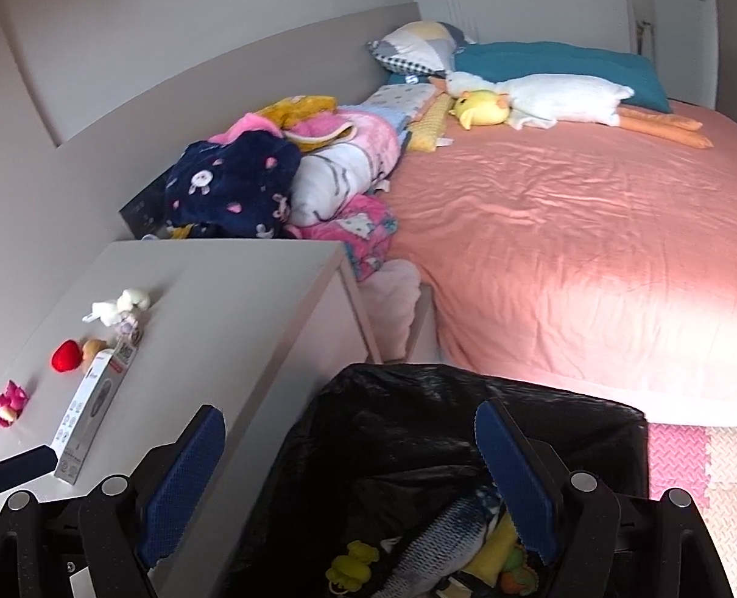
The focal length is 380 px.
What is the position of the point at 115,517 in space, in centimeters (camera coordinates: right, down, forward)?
(-5.2, 4.5, 5.4)

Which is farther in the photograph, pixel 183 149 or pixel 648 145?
pixel 648 145

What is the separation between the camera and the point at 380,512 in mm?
433

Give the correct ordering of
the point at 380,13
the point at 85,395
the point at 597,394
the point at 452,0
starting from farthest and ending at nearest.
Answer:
1. the point at 452,0
2. the point at 380,13
3. the point at 597,394
4. the point at 85,395

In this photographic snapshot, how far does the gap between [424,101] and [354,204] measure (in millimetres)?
776

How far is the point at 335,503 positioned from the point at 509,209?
73.2 centimetres

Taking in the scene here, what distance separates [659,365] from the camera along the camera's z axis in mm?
628

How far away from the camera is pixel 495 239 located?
2.519 feet

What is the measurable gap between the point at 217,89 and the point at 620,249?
3.253 ft

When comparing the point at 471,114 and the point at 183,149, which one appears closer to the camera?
the point at 183,149

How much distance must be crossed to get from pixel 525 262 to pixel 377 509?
0.543 m

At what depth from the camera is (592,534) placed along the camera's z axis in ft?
0.177

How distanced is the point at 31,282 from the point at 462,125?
135.2 centimetres

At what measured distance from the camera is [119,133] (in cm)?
54.2

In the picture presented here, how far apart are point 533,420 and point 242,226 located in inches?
19.68

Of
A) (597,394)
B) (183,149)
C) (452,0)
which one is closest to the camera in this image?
(183,149)

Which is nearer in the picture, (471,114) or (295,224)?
(295,224)

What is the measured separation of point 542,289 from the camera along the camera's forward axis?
0.690 metres

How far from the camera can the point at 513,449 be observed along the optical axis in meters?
0.087

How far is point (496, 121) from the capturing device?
1.173 metres

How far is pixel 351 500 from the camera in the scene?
44.1 centimetres

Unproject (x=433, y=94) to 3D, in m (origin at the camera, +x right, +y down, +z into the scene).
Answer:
(0.274, -0.832, 1.345)

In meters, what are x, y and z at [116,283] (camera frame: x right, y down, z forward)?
(-0.368, -0.026, 0.458)
